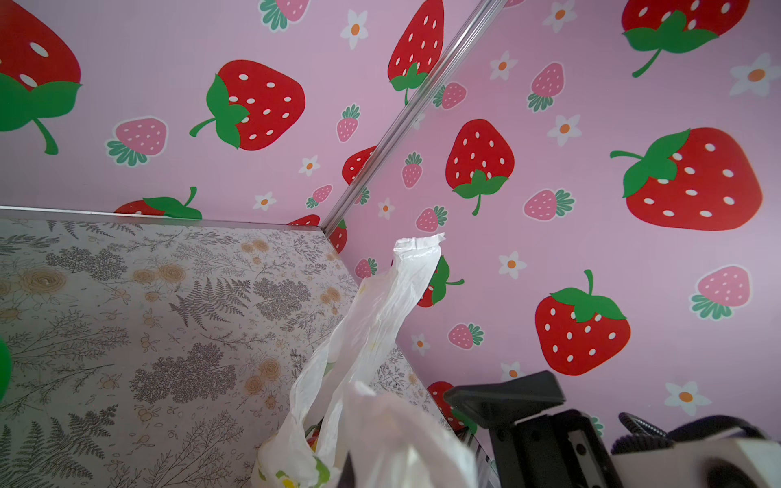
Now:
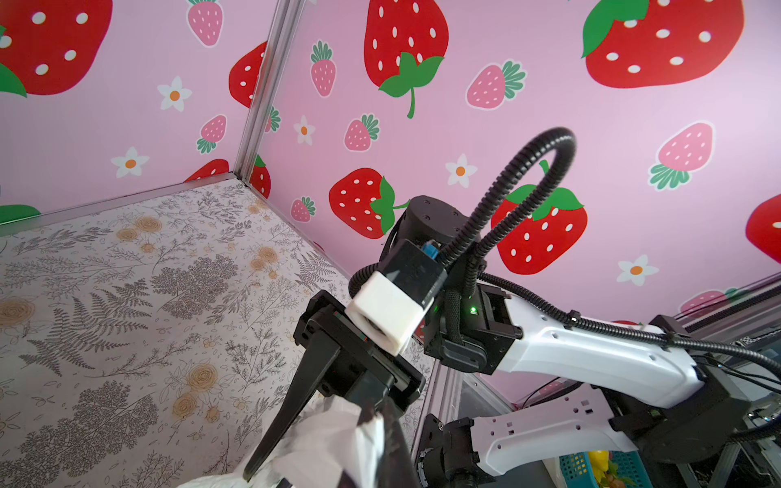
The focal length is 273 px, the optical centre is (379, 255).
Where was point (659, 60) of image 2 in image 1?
[690, 211]
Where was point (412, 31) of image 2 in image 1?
[486, 157]
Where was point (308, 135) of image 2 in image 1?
[388, 212]
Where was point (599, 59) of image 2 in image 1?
[637, 201]
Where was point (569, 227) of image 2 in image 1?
[612, 335]
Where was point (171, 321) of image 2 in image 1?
[259, 317]
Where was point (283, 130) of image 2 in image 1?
[369, 205]
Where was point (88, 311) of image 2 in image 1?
[213, 290]
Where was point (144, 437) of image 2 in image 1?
[223, 396]
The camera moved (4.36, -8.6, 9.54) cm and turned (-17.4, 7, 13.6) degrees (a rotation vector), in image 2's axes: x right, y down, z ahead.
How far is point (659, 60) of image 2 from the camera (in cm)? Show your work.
In image 1: (690, 211)
Lens distortion: small, but non-square pixels can throw off triangulation
Depth ≈ 40.7 cm
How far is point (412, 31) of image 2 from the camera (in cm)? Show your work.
In image 1: (486, 157)
Lens distortion: small, but non-square pixels can throw off triangulation
Depth ≈ 51.1 cm
